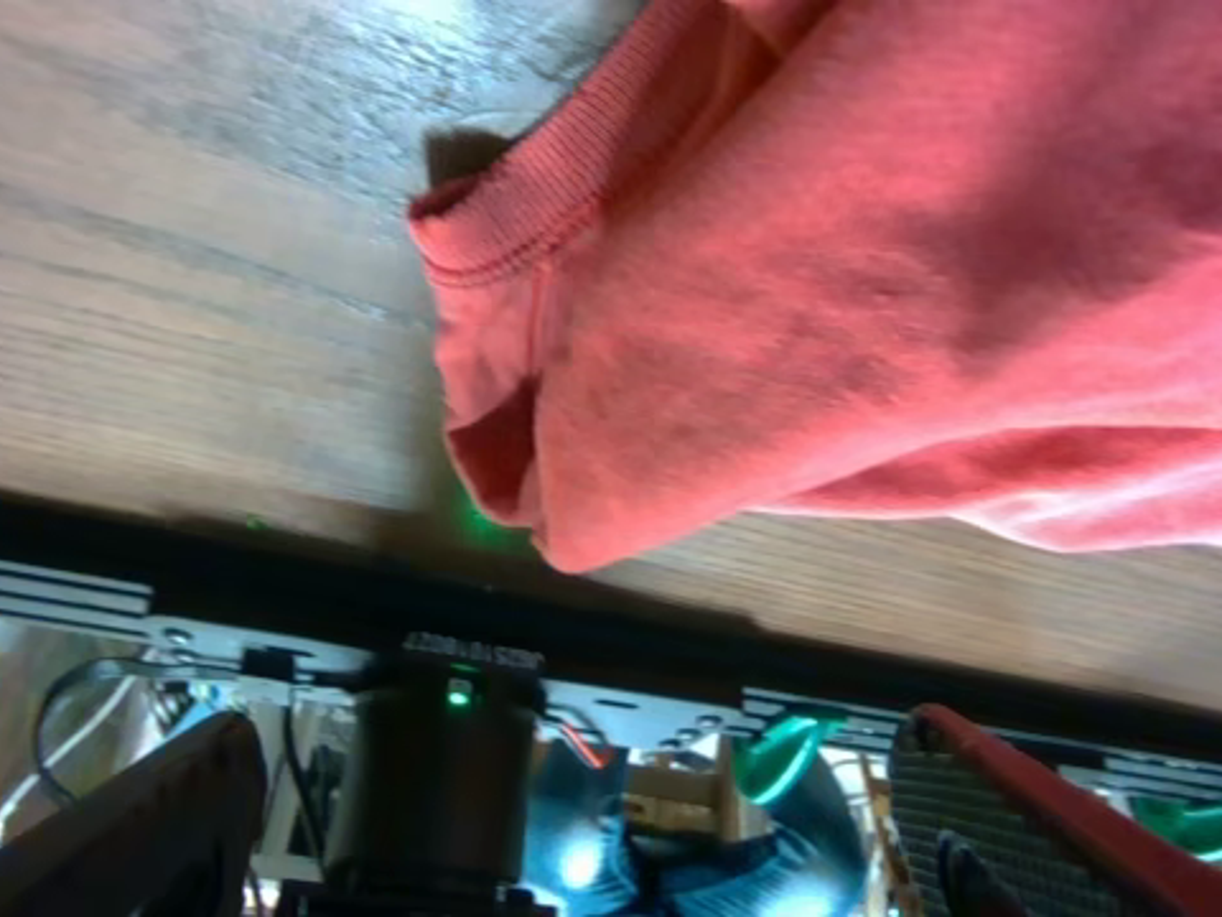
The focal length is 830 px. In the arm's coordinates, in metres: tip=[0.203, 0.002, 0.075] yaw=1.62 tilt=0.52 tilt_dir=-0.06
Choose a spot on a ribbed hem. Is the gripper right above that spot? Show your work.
Ribbed hem: pixel (497, 217)
Where the gripper would land: (595, 394)
Offset right in the image ≈ -0.018 m
Offset up in the image ≈ 0.007 m
Image right, in the arm's axes = (cos(yaw), sin(yaw)) = (cos(1.62), sin(1.62)) = (-0.049, 0.999)
Image up, in the arm's axes = (-sin(yaw), cos(yaw)) = (-0.999, -0.049)
Move = offset right × image right + offset up × image up = -0.018 × (-0.049, 0.999) + 0.007 × (-0.999, -0.049) = (-0.006, -0.018) m
Goal = tip + move = (0.203, 0.002) + (-0.006, -0.018) = (0.197, -0.016) m
Length of the move = √((-0.006)² + (-0.018)²) = 0.019 m
Lined up (within 0.02 m)? 0.019 < 0.02, so yes
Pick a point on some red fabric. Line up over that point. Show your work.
Red fabric: pixel (915, 258)
Where the gripper would land: (595, 394)
Offset right in the image ≈ 0.038 m
Offset up in the image ≈ 0.030 m
Image right, in the arm's axes = (cos(yaw), sin(yaw)) = (cos(1.62), sin(1.62)) = (-0.049, 0.999)
Image up, in the arm's axes = (-sin(yaw), cos(yaw)) = (-0.999, -0.049)
Move = offset right × image right + offset up × image up = 0.038 × (-0.049, 0.999) + 0.030 × (-0.999, -0.049) = (-0.032, 0.036) m
Goal = tip + move = (0.203, 0.002) + (-0.032, 0.036) = (0.171, 0.038) m
Length of the move = √((-0.032)² + 0.036²) = 0.048 m
Lined up before moving (within 0.02 m)? 0.048 ≥ 0.02, so no
